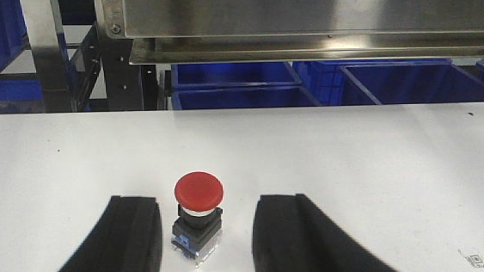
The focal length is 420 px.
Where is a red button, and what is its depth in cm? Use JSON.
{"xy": [198, 191], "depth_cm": 32.6}
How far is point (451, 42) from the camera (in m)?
0.516
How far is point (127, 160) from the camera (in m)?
0.457
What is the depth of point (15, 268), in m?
0.351
